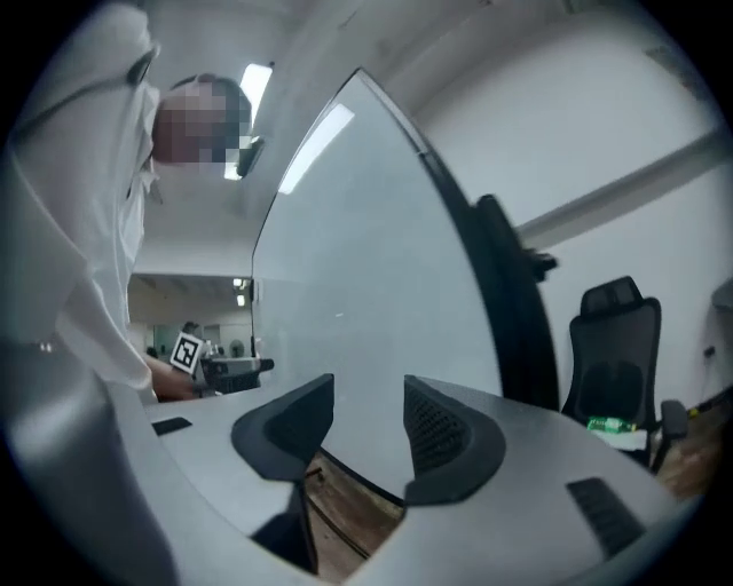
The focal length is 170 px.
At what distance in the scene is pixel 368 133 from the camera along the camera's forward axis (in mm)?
246

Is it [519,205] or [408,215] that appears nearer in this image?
[408,215]

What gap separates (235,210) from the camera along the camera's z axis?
246.6 centimetres

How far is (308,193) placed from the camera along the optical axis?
1.353 ft

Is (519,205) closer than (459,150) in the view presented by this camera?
Yes

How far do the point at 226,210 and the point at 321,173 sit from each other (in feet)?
10.894

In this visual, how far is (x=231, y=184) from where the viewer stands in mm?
1994

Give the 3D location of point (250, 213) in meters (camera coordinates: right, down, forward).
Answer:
(-2.147, -1.440, 2.662)

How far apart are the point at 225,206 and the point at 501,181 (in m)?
3.745

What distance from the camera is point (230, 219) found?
2507mm

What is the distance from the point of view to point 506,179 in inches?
34.99

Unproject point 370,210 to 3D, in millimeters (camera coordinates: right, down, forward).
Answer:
(5, -123, 246)

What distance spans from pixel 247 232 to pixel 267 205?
0.607 m

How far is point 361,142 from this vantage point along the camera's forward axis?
0.260 m

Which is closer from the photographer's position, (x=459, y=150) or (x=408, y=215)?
(x=408, y=215)

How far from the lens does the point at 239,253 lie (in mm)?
2532

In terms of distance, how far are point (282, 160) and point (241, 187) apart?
836 mm
